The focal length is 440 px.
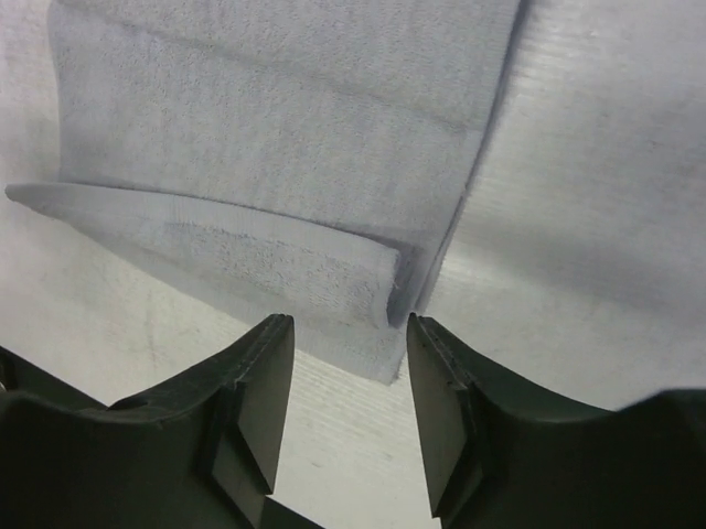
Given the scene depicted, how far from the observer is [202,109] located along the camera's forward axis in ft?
0.773

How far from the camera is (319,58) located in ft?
0.660

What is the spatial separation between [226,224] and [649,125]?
0.198 m

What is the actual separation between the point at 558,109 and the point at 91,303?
13.36 inches

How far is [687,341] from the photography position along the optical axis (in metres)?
0.179

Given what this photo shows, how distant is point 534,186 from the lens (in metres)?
0.183

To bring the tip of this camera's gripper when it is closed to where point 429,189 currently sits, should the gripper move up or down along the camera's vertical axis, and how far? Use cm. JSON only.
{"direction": "up", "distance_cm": 5.3}

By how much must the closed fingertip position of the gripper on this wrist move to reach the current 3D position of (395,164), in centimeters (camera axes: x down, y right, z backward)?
(-6.5, 2.4, -5.4)

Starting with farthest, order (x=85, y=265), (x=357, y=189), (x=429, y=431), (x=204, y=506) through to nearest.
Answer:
(x=85, y=265) → (x=357, y=189) → (x=429, y=431) → (x=204, y=506)

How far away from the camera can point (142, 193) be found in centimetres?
26.7

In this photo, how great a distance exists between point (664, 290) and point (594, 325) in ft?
0.101

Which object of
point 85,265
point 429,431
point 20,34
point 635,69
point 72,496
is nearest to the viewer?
point 72,496

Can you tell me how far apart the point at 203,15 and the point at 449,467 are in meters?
0.231

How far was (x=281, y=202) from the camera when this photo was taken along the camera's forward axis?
0.769 feet

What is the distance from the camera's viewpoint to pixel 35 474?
1.35 inches

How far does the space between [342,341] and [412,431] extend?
0.219ft

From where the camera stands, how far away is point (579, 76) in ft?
0.538

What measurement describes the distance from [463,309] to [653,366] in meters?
0.084

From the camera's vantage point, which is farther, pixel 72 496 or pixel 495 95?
pixel 495 95

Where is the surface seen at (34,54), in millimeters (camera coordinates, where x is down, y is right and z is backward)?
(-132, -200, -271)

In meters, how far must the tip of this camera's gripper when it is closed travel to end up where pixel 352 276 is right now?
0.076

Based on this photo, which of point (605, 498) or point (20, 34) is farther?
point (20, 34)

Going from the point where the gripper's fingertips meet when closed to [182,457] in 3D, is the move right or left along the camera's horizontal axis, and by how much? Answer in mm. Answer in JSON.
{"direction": "left", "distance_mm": 18}

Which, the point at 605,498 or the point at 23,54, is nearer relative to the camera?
the point at 605,498

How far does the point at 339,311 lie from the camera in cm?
23.8

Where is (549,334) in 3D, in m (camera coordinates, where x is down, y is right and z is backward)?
(0.033, 0.093, -0.201)

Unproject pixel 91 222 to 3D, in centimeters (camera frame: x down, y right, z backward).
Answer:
(-2.7, -17.2, -28.6)
